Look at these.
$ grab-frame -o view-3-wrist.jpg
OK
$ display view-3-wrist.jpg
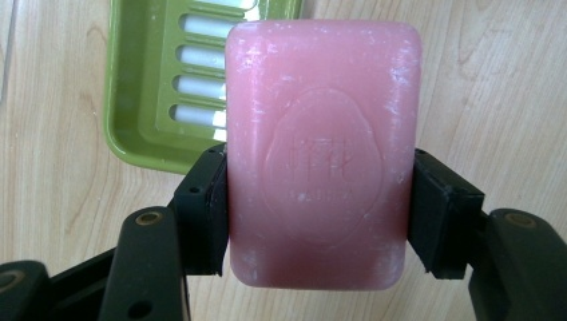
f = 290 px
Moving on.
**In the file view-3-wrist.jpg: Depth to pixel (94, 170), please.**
195 millimetres.

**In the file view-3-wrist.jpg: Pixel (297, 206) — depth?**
72 millimetres.

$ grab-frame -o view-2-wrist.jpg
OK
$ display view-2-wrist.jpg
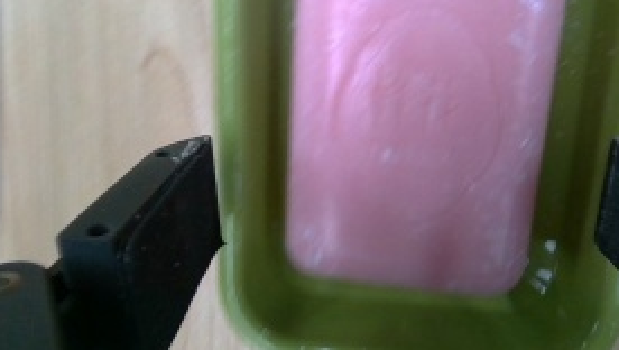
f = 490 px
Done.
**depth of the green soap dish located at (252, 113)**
112 millimetres.

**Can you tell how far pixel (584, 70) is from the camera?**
111 millimetres.

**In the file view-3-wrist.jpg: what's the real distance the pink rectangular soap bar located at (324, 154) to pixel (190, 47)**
137 millimetres.

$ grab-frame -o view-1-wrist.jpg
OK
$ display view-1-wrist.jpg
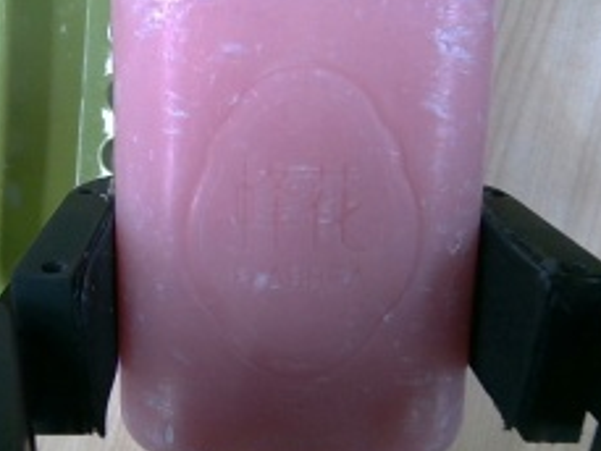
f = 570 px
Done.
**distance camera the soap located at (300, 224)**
70 millimetres.

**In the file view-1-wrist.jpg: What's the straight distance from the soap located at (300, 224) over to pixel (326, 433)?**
30 millimetres.

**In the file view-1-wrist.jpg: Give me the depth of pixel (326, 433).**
80 millimetres.

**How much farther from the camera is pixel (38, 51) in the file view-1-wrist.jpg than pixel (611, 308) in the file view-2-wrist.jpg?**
38 millimetres.

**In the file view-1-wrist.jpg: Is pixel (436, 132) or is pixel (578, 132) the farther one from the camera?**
Pixel (578, 132).

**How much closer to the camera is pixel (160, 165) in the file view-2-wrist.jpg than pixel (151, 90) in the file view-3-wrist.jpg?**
84 millimetres.

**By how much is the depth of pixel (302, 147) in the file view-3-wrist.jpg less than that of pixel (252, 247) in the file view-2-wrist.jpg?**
53 millimetres.

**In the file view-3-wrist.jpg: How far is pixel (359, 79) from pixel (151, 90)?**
143 millimetres.

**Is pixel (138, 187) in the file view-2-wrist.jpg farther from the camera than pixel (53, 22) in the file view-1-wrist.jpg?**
No.

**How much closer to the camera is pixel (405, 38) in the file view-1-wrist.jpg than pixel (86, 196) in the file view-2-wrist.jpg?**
97 millimetres.

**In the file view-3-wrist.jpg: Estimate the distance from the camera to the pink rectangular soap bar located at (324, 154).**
69 millimetres.

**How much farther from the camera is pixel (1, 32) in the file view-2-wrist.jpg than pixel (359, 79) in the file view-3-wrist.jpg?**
90 millimetres.

